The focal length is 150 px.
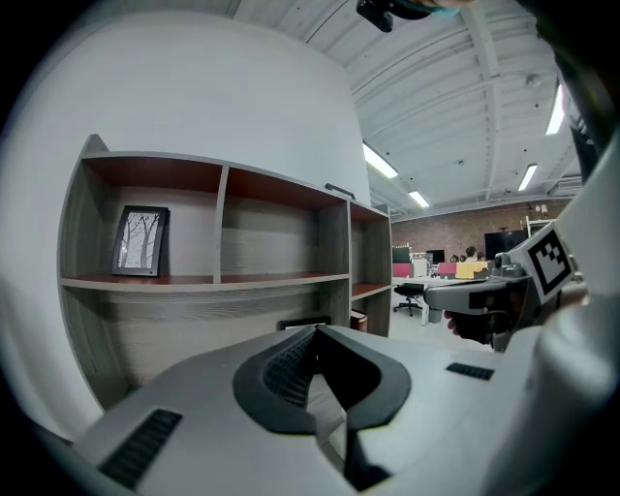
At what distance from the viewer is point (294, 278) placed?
0.960 feet

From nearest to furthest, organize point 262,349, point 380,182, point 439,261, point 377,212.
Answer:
1. point 262,349
2. point 377,212
3. point 380,182
4. point 439,261

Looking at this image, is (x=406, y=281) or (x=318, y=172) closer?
(x=318, y=172)

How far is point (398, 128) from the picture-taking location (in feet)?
4.913

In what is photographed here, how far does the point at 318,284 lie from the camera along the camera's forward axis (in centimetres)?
46.0

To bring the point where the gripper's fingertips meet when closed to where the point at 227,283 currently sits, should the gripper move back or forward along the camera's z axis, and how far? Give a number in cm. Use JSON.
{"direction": "forward", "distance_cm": 10.7}

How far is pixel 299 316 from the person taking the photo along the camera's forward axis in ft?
1.415

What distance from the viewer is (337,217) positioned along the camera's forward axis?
1.368 feet

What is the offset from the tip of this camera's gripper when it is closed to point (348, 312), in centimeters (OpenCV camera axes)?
(9.1, 11.7, 26.1)

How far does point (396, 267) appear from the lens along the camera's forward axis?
2.279 m

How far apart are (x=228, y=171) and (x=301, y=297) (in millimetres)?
380

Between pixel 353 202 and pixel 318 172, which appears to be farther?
pixel 318 172

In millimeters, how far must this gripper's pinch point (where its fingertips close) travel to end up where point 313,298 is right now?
369

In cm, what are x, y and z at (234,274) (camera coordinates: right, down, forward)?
(-19.0, 6.2, 33.4)

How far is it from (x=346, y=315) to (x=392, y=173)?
2.454 meters

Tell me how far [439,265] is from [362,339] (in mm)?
2488

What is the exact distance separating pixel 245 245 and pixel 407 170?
337.8 cm

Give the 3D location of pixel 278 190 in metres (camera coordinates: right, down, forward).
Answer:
(-0.078, -0.140, 0.326)

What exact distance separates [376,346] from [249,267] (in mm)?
347

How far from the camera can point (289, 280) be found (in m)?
0.278

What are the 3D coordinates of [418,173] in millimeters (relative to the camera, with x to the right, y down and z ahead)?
(2234, -1600, 2468)

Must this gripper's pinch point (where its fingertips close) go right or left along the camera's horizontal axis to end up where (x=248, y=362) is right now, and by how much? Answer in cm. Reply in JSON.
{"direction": "left", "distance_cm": 3.8}

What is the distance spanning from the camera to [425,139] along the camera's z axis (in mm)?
1552

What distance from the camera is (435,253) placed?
11.465 feet

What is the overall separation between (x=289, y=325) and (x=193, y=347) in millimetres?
258

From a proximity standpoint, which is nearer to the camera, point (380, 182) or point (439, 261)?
point (380, 182)

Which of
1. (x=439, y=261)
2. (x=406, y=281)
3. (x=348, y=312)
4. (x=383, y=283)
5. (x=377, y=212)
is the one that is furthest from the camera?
(x=439, y=261)
